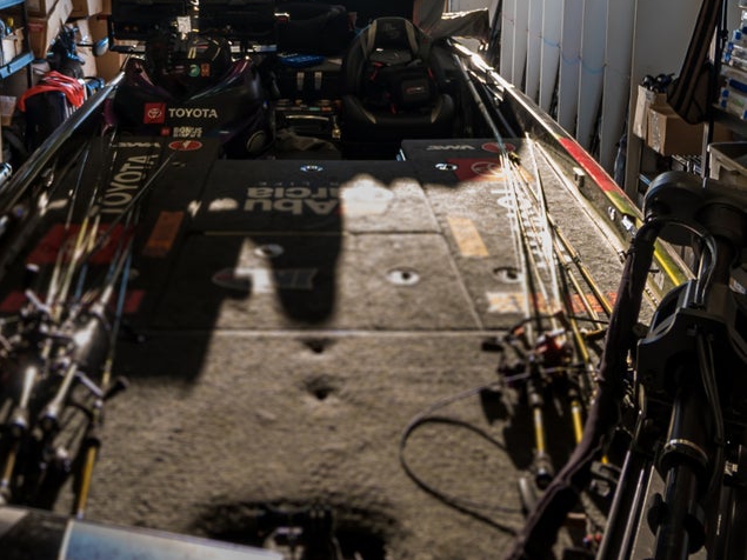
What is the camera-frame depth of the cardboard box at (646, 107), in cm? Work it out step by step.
Opposite edges: (651, 89), (645, 140)
Real size across the line of sight ≈ 24.3 cm
Size in pixels = √((651 - 645)² + (140 - 89)²) = 51 px
Focal length ≈ 1070 px
Depth = focal length × real size / size in pixels = 1070 × 24.3 / 51 = 509.8 cm
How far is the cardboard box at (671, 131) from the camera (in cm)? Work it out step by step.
Opposite edges: (646, 131), (703, 131)
Real size across the line of sight ≈ 25.4 cm
Size in pixels = 703 - 646 = 57 px
Depth = focal length × real size / size in pixels = 1070 × 25.4 / 57 = 476.8 cm
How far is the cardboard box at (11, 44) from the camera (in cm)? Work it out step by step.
Opposite edges: (22, 28), (3, 65)
Real size across the line of sight ≈ 25.6 cm
Size in pixels = √((22 - 3)² + (65 - 28)²) = 42 px
Depth = focal length × real size / size in pixels = 1070 × 25.6 / 42 = 652.2 cm
